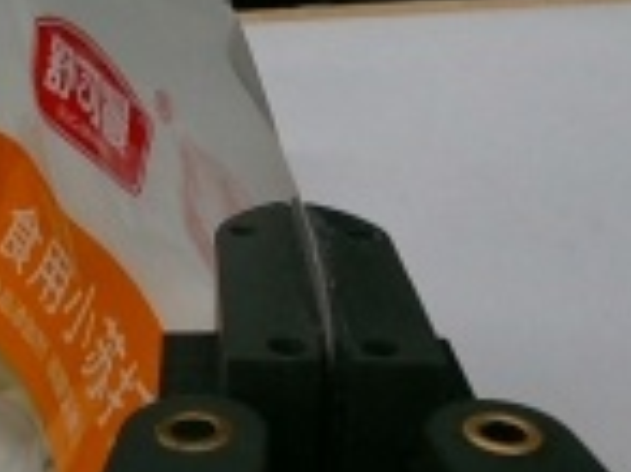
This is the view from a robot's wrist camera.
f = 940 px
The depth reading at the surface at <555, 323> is 28.8 centimeters.
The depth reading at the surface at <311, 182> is 37.7 centimeters.
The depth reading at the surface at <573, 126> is 37.5 centimeters.
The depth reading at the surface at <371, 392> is 8.0 centimeters.
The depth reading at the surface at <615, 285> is 29.8 centimeters.
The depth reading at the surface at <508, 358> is 28.1 centimeters.
